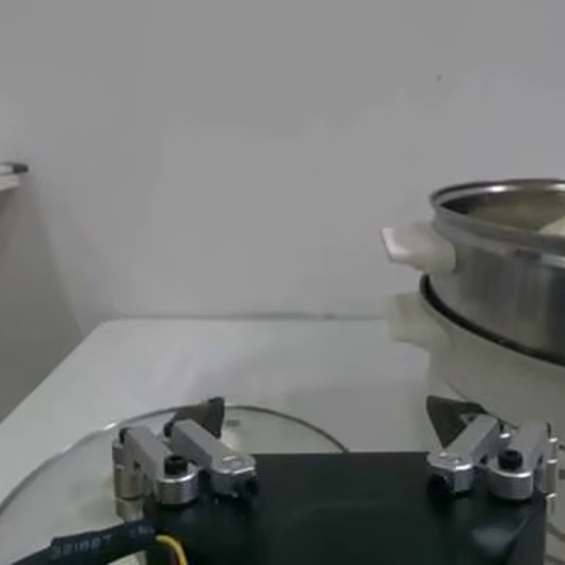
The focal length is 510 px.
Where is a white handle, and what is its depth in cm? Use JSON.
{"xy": [416, 247], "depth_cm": 35.2}
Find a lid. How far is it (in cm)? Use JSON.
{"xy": [59, 502], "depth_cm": 38.7}
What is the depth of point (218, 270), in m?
0.703
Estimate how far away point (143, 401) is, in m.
0.525
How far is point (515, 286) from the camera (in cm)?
29.4
